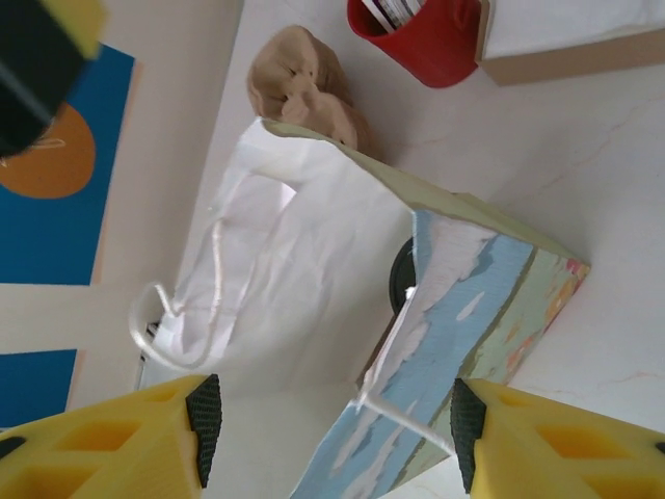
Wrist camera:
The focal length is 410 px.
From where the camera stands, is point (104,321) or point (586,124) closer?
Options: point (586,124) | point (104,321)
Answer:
point (586,124)
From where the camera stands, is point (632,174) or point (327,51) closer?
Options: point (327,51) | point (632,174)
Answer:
point (632,174)
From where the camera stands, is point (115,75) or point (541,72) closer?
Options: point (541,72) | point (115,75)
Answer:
point (541,72)
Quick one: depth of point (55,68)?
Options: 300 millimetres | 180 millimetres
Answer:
180 millimetres
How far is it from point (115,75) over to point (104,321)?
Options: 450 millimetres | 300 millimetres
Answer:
450 millimetres
